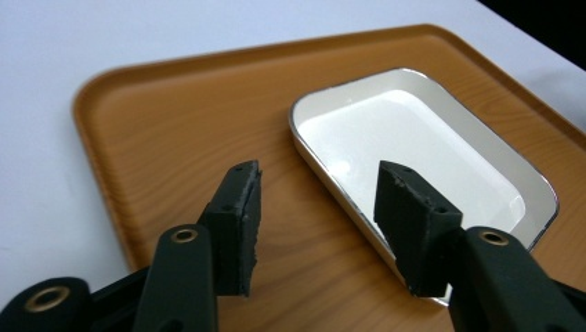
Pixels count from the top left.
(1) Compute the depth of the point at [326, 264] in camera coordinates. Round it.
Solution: ~16 cm
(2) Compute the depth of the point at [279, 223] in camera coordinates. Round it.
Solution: ~16 cm
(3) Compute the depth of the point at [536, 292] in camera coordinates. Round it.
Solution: ~5 cm
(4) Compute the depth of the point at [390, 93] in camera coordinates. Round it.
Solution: ~26 cm
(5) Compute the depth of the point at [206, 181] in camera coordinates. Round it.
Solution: ~17 cm
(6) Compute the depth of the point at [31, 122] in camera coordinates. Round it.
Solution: ~17 cm
